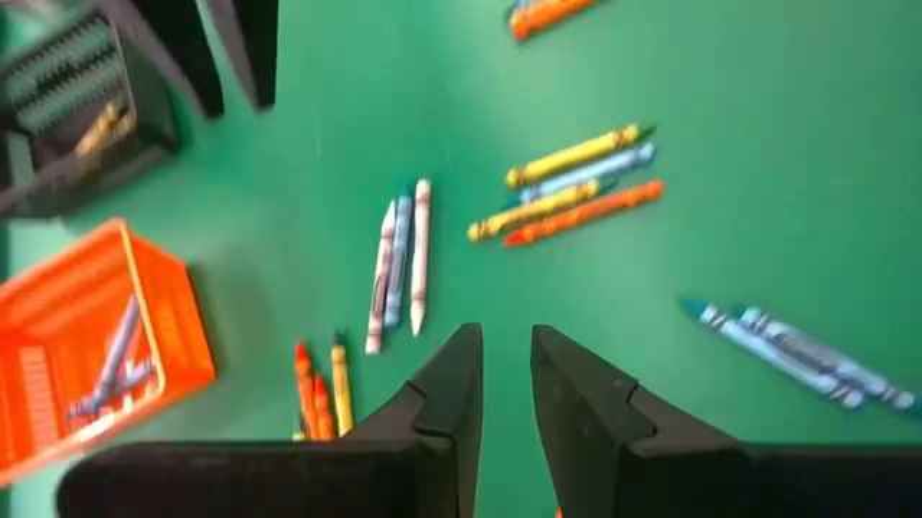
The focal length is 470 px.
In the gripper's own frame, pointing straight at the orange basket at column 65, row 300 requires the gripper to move down.
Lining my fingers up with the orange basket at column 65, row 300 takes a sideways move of 11.1 inches to the left.
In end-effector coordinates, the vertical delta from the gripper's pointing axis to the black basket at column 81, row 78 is 2.7 inches up.
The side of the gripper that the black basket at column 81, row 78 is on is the left.
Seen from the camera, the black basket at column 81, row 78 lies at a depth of 14.2 inches.
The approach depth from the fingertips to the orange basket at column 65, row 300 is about 7.4 inches.
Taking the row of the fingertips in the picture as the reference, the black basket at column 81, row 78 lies above it.
